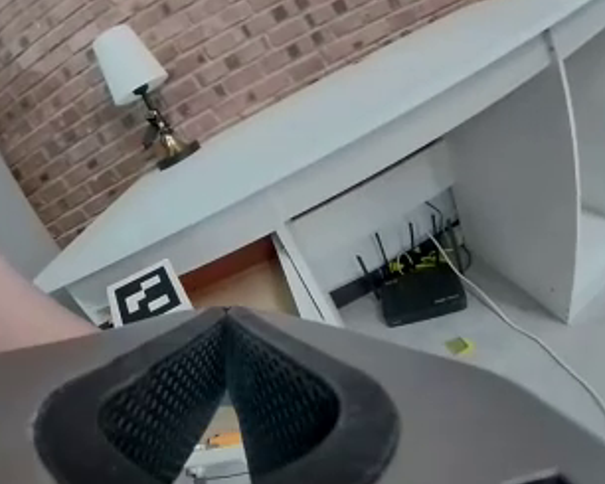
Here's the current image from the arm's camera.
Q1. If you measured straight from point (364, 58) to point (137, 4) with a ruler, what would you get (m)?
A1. ~0.716 m

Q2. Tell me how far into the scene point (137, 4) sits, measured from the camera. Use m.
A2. ~0.580 m

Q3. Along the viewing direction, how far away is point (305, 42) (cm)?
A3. ~76.3 cm

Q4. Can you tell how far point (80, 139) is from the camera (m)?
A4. ~0.720 m

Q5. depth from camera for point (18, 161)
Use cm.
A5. ~68.9 cm

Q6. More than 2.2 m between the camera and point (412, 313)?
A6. no

